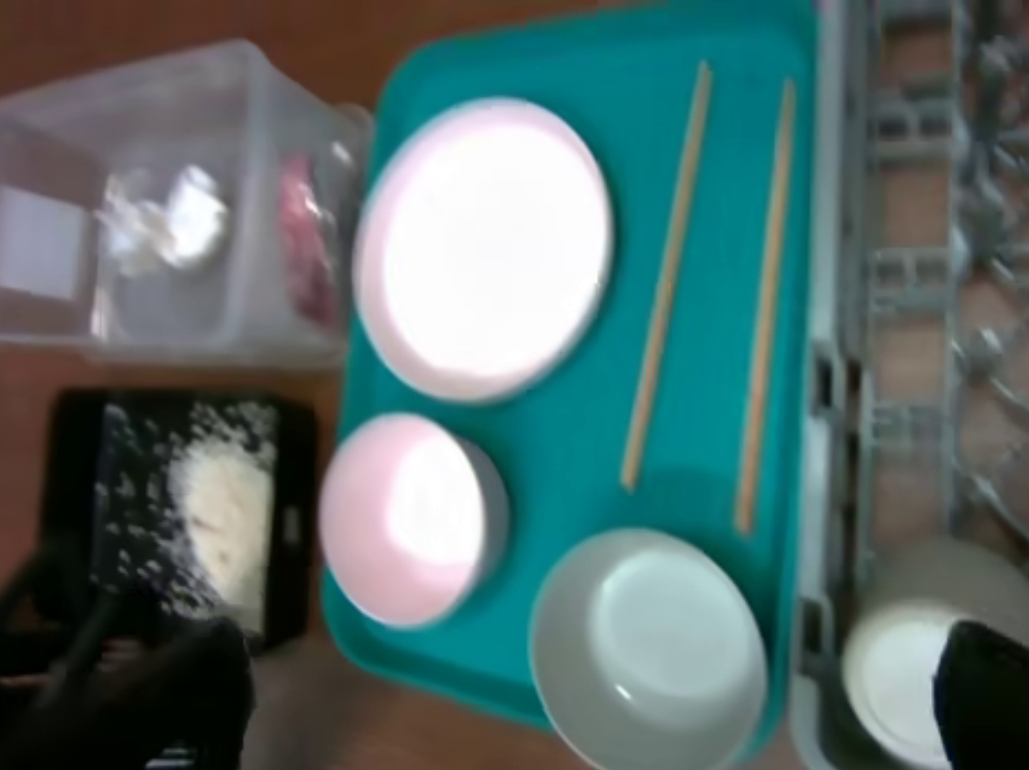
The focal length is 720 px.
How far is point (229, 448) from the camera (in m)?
0.546
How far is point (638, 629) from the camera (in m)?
0.386
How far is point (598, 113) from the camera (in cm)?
43.1
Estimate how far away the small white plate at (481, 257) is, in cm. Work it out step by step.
Physical size ≈ 18.7 cm
Edge pixels: (414, 388), (552, 113)
Size in the image = √((552 − 414)² + (388 − 113)²) = 308 px
Distance = focal length × physical size ÷ size in the image = 720 × 18.7 ÷ 308 = 43.7 cm
